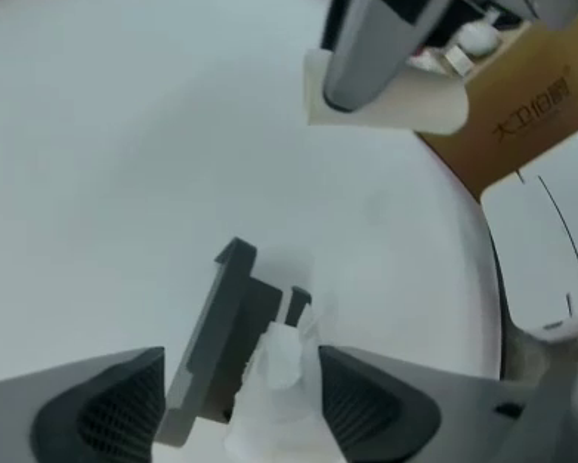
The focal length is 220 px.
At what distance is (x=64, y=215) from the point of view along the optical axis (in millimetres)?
155

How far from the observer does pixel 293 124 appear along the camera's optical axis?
37.5 cm

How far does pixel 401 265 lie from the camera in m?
0.387

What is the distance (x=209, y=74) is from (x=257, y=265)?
0.342 metres

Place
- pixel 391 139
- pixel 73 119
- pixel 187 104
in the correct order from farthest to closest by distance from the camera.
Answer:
1. pixel 391 139
2. pixel 187 104
3. pixel 73 119

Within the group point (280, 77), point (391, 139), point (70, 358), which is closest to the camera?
point (70, 358)

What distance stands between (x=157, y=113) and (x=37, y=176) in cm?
17.4

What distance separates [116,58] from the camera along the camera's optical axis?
0.249m

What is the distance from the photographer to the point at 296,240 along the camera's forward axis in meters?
0.288

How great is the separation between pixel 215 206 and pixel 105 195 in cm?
12.3

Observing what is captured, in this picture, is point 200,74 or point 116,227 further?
point 200,74

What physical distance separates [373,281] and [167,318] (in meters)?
0.288

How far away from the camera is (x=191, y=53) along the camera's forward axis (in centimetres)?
33.3

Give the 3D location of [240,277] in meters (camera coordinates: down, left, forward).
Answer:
(0.034, 0.035, 0.158)

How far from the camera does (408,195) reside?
1.581ft

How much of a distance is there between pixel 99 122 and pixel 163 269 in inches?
8.45

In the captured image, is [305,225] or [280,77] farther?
[280,77]

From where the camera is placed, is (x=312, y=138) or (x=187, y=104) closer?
(x=187, y=104)

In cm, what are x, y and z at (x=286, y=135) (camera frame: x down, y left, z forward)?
(-15.8, 0.1, 35.4)

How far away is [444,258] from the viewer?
48.4cm

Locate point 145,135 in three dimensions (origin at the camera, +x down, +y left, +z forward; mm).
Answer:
(-125, 175, 231)

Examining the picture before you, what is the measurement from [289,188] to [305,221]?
0.051m

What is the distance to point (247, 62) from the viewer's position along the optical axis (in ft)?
1.310
